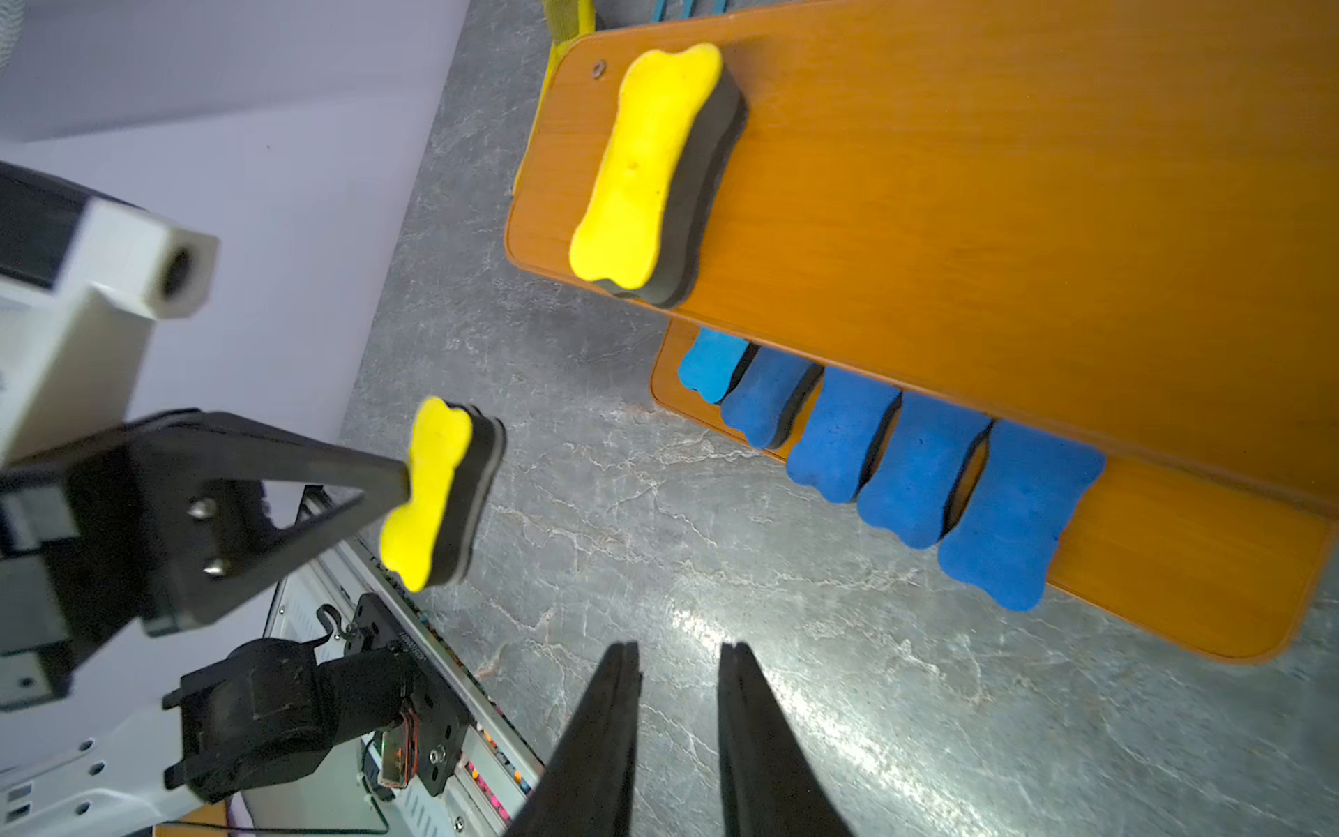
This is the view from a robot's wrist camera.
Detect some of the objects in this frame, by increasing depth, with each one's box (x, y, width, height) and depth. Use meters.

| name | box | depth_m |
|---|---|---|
| orange wooden shelf | [506, 0, 833, 517] | 0.098 |
| blue sponge eraser | [939, 421, 166, 190] | 0.186 |
| blue sponge eraser | [858, 392, 134, 157] | 0.207 |
| blue sponge eraser | [787, 368, 114, 136] | 0.228 |
| blue sponge eraser | [720, 347, 102, 102] | 0.252 |
| blue sponge eraser | [678, 329, 72, 75] | 0.275 |

